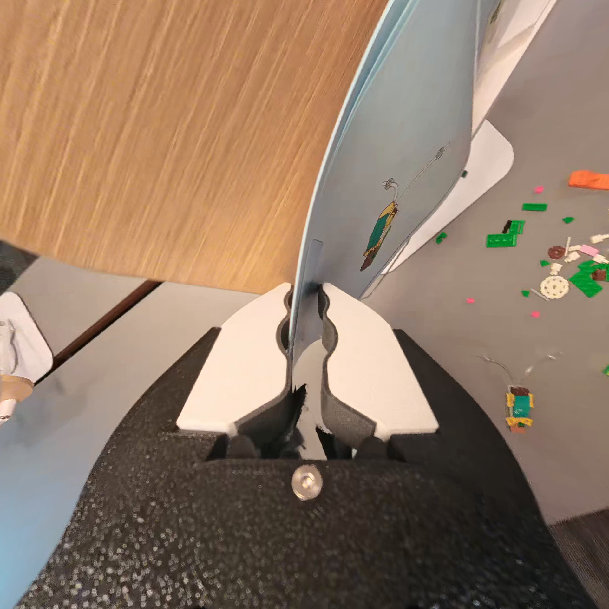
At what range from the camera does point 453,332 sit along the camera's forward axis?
35.2 cm

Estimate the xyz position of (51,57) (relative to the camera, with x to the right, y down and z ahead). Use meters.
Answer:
(-0.046, -0.045, 0.047)

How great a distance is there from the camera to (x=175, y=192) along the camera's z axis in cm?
7.4

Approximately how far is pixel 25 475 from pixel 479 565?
827mm

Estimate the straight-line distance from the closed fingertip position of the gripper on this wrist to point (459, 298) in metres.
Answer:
0.29

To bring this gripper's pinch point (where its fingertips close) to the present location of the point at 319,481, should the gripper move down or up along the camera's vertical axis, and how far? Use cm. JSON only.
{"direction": "down", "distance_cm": 4.4}

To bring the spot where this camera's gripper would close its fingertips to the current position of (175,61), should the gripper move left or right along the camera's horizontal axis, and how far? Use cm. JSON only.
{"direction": "left", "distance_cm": 3.0}

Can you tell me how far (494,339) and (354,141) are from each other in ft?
1.17

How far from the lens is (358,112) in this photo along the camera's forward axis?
90 millimetres

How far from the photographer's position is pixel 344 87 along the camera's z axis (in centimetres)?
9.7

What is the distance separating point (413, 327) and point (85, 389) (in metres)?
0.57

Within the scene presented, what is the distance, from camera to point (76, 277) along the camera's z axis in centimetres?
43.7

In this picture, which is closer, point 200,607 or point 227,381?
point 200,607

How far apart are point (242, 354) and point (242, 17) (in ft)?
0.29

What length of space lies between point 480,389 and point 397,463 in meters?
0.38

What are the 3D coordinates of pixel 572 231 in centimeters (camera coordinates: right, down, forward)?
(32.6, -8.9, 31.1)

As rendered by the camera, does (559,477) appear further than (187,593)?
Yes

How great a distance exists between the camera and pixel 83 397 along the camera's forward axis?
0.46 m

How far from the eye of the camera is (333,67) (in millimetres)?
88

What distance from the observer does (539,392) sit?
0.34 m

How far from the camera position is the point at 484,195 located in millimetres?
328

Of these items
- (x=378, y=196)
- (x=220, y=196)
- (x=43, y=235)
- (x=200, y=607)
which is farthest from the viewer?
(x=378, y=196)

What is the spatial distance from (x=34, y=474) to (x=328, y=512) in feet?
2.58

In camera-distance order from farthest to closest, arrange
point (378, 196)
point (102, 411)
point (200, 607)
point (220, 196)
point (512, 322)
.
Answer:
point (102, 411) > point (512, 322) > point (378, 196) > point (220, 196) > point (200, 607)

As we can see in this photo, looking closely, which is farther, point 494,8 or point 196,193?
point 494,8

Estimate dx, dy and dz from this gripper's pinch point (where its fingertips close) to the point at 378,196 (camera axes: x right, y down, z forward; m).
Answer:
(0.038, -0.047, -0.011)

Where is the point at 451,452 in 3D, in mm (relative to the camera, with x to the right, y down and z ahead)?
(33, 34, 58)
